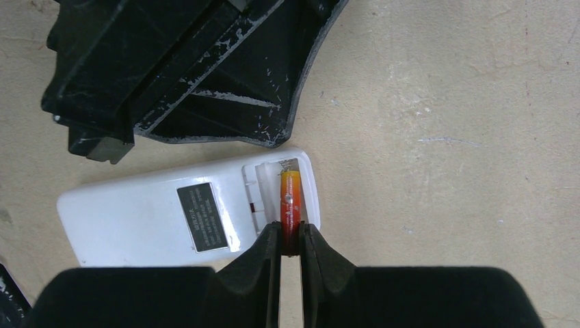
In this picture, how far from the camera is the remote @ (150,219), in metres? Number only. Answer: 0.152
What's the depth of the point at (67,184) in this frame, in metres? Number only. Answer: 0.163
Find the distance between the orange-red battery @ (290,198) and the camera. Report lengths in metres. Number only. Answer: 0.146
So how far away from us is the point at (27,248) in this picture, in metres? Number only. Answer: 0.172
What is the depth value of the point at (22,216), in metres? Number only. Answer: 0.167
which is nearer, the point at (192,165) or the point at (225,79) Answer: point at (225,79)
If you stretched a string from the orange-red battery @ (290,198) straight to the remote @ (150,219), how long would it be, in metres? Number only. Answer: 0.073
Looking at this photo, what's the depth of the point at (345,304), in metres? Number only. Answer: 0.041
